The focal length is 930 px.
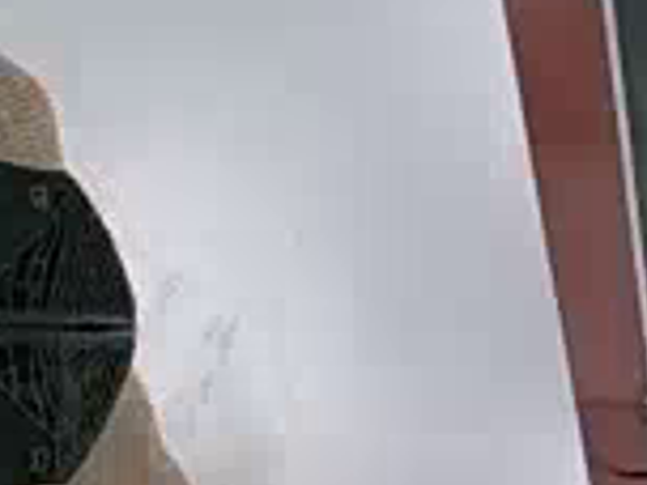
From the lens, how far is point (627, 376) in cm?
337.3

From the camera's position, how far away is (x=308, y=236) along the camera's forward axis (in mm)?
398

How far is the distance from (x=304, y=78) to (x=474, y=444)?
9.59 inches

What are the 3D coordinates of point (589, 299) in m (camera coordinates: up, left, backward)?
(-0.194, -0.909, -3.053)

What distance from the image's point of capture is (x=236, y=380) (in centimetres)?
36.2

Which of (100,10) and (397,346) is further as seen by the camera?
(397,346)

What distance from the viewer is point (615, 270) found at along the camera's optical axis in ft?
10.661

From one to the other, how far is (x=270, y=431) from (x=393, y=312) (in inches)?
4.07

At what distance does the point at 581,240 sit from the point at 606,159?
1.189ft

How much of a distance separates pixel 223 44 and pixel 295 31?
44mm

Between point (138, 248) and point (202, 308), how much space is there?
0.037 metres

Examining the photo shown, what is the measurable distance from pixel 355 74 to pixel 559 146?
253.9cm

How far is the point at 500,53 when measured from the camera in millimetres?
542

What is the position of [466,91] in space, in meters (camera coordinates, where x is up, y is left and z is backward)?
(0.082, -0.080, -0.511)

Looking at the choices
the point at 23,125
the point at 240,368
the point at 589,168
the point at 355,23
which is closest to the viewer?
the point at 23,125

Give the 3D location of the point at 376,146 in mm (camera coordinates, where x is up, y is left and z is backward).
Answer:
(44, -27, -439)

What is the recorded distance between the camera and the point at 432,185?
0.481 metres

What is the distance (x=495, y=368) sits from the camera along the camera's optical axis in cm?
54.6

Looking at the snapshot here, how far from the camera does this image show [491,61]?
536 mm

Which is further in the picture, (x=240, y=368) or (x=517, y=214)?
(x=517, y=214)

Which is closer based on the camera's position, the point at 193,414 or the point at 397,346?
the point at 193,414

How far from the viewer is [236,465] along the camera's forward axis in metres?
0.362

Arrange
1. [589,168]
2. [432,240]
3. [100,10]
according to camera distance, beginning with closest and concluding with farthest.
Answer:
[100,10], [432,240], [589,168]
